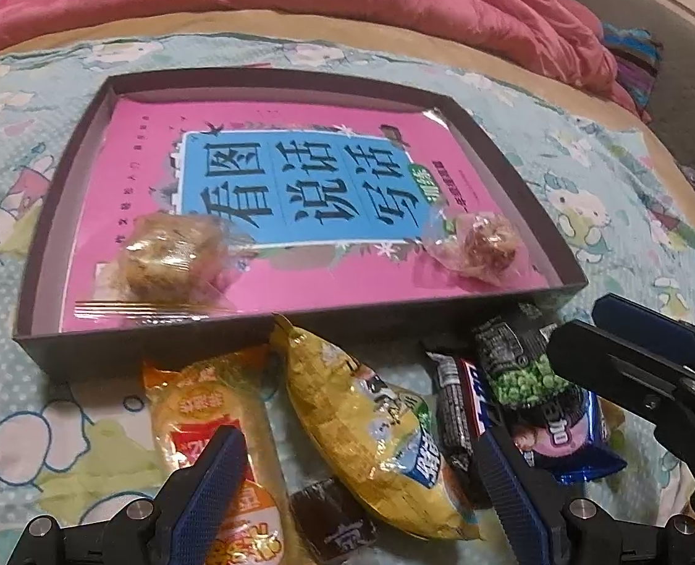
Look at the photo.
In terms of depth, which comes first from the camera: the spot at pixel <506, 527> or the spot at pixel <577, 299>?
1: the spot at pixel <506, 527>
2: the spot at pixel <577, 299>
1
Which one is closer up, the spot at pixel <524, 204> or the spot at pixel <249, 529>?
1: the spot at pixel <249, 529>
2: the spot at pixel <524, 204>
1
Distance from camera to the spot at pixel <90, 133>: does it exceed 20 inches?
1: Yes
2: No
2
